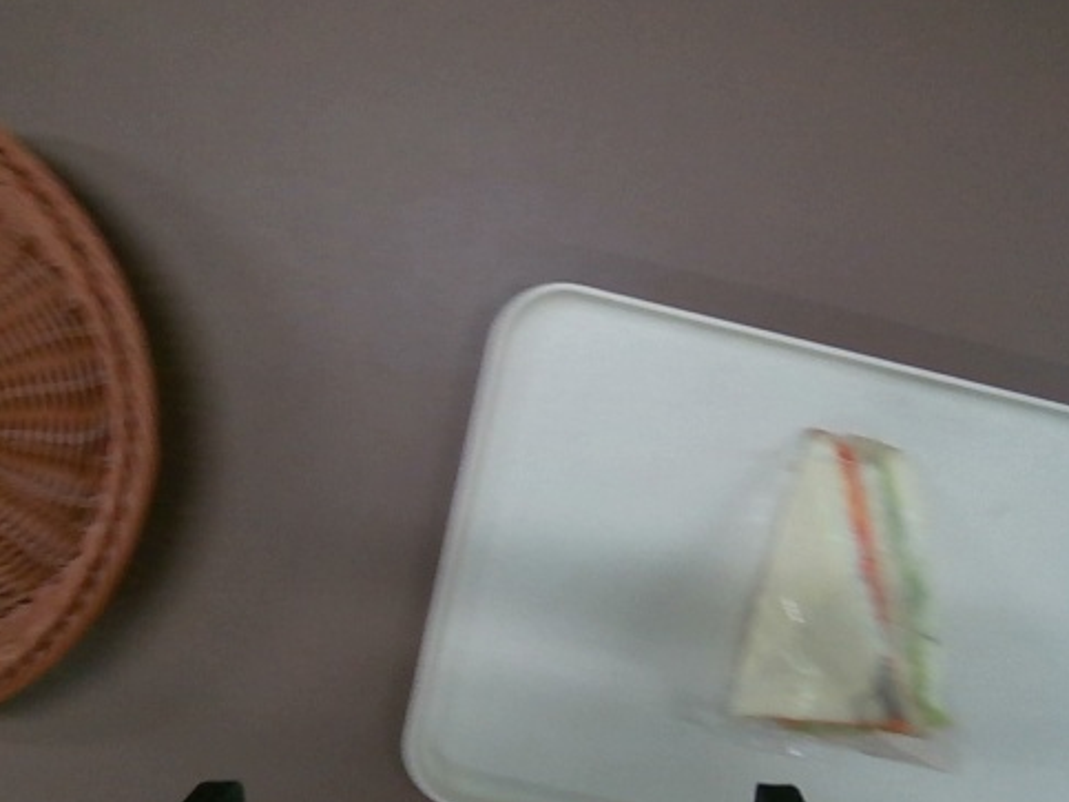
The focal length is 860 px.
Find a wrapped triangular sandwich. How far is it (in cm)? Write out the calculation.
Pixel: (844, 597)
Edge pixels: (839, 729), (853, 437)
Apparent size = sqrt((853 - 839)**2 + (729 - 437)**2) = 292 px
Physical size ~ 14.5 cm
Distance from the camera = focal length * physical size / apparent size = 860 * 14.5 / 292 = 42.7 cm
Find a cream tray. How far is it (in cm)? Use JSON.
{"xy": [587, 552], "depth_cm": 41.9}
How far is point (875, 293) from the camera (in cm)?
40.2
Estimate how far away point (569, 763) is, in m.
0.434
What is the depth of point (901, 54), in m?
0.387
